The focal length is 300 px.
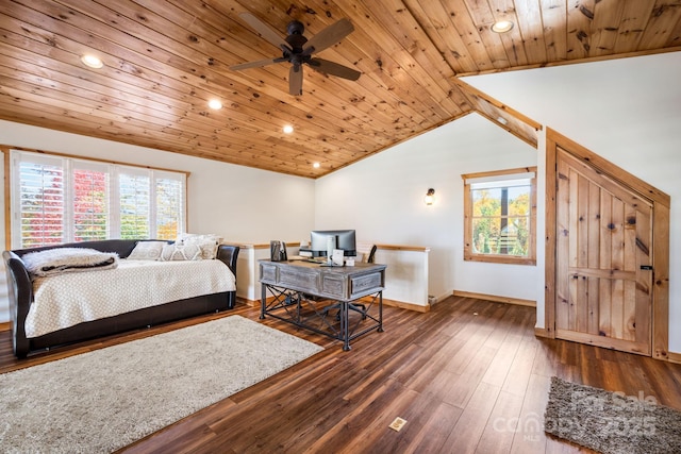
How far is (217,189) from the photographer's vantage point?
5453 mm

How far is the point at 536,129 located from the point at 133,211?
5.50 meters

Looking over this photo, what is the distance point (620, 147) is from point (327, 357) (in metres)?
3.53

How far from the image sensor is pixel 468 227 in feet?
17.1

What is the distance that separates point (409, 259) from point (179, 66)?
11.9 ft

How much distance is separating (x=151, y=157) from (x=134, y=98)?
1.45 meters

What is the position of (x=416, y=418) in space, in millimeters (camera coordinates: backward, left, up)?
(-1905, -489, -1230)

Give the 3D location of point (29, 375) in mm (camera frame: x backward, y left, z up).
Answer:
(-2361, 2477, -1186)

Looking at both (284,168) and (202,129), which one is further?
(284,168)

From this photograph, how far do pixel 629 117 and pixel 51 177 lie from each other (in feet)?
21.4

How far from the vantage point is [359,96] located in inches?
160

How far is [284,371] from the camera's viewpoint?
98.2 inches

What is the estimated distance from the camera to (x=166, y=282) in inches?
143

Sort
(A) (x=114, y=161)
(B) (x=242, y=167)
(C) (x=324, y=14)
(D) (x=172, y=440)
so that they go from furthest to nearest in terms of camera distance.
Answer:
(B) (x=242, y=167) → (A) (x=114, y=161) → (C) (x=324, y=14) → (D) (x=172, y=440)

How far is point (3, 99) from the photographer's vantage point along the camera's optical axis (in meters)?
3.09

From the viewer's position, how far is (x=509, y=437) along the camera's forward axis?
1.74 metres

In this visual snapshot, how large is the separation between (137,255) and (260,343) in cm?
248

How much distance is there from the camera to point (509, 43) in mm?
2990

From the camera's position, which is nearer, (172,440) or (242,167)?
(172,440)

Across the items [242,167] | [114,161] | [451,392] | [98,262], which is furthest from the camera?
[242,167]

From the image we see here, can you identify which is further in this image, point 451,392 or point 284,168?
point 284,168

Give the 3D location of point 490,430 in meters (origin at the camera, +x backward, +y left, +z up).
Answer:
(-1.80, -0.91, -1.23)

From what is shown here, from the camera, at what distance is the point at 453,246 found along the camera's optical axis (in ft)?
17.5
